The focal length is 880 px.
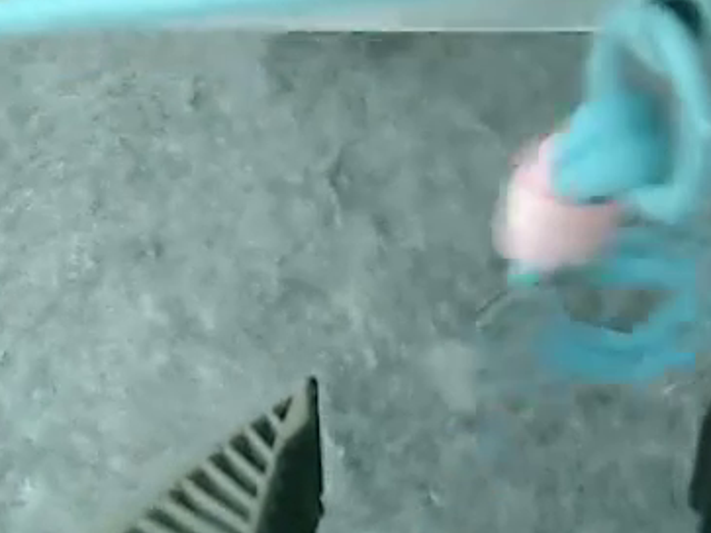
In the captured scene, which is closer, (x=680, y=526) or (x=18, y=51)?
(x=680, y=526)

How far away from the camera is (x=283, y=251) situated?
24.9 cm

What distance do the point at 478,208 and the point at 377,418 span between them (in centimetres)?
6.2

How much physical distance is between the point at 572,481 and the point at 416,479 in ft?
0.13

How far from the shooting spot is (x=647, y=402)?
215 millimetres

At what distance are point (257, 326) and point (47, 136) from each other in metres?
0.09

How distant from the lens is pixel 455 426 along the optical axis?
0.738 feet

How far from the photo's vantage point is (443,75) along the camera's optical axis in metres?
0.25

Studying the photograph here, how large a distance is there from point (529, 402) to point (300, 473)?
0.383 ft

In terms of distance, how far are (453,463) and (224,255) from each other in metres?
0.09

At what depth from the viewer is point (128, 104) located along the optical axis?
0.27m

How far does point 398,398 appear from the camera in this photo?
9.06 inches

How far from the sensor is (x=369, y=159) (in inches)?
9.83

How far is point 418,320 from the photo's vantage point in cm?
23.4

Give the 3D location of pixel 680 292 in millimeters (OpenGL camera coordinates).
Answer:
(83, -7, -220)

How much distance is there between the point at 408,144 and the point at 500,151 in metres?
0.03

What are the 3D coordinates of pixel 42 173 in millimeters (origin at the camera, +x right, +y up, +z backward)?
(-94, 28, -275)

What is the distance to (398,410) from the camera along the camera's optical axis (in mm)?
229

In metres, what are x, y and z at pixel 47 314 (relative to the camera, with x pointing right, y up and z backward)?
(-0.089, -0.014, -0.263)
